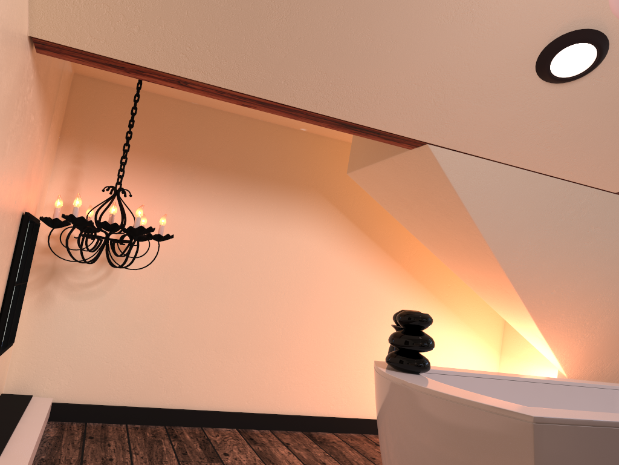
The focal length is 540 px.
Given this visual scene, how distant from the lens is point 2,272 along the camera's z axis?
6.92 ft

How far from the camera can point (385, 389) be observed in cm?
171

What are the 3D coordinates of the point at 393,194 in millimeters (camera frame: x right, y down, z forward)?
(444, -315, 2821)

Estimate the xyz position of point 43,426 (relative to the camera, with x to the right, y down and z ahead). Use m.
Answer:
(-1.23, 0.80, 2.48)

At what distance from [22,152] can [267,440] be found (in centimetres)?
202

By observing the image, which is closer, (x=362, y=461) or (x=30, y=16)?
(x=30, y=16)

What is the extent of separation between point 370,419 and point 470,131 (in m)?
2.16

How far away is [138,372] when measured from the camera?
3.09 m

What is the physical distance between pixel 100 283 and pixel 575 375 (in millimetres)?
3035

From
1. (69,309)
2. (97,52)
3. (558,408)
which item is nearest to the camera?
(97,52)

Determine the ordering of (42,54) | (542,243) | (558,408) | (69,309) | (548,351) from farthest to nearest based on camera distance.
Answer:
1. (548,351)
2. (69,309)
3. (542,243)
4. (558,408)
5. (42,54)

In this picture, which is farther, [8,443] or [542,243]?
[542,243]

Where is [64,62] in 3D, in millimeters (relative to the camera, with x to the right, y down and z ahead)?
(-1199, -934, 2620)

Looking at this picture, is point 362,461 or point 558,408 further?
point 362,461

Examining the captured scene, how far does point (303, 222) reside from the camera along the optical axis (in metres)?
3.46

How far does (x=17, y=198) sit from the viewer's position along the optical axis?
2119mm

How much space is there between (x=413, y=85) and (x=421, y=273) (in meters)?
1.98

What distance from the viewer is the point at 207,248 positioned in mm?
3232

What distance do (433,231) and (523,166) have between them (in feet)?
2.11

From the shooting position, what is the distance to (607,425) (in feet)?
4.46

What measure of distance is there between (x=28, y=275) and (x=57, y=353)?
20.1 inches

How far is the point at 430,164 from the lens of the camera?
2356 millimetres

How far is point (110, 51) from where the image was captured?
5.87 ft
